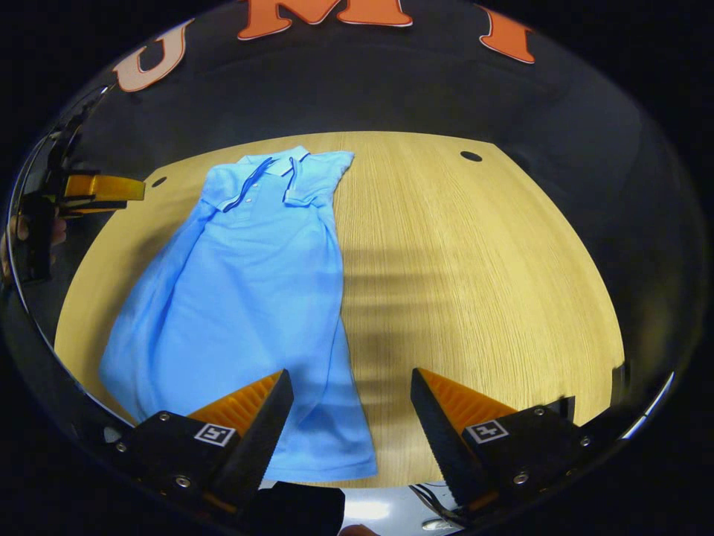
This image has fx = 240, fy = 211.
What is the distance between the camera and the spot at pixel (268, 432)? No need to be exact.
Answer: around 0.08 metres
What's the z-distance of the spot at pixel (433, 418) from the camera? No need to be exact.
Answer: around 0.09 metres
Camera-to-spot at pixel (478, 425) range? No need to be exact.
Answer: around 0.07 metres
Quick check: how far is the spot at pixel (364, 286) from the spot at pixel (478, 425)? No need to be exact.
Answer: around 0.19 metres
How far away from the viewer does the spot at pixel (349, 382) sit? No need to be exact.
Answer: around 0.18 metres
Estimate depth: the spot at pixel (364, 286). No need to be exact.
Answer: around 0.25 metres
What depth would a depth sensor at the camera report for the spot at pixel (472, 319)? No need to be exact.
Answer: around 0.22 metres
